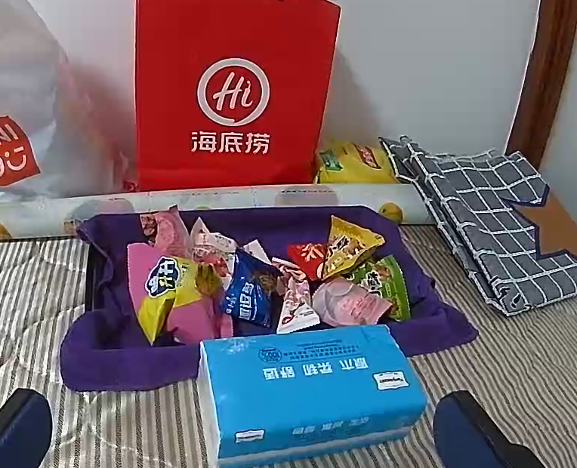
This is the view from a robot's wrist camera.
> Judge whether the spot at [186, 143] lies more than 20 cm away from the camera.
Yes
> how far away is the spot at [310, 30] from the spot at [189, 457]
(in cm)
44.7 cm
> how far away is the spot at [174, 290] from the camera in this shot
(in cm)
36.5 cm
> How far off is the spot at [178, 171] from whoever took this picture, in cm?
56.3 cm
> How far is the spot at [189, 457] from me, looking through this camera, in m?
0.304 m
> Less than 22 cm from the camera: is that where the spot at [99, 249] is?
No
